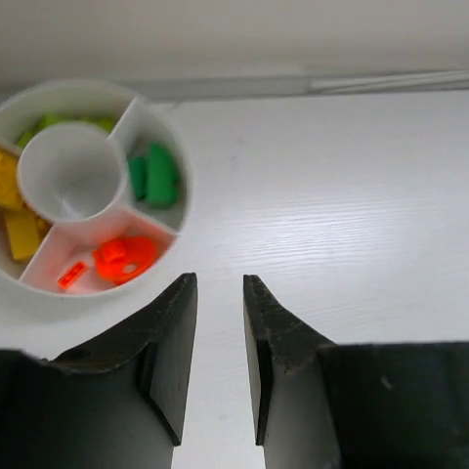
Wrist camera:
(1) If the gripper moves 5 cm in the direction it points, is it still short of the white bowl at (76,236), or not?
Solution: Yep
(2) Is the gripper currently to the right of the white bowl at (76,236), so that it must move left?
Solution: Yep
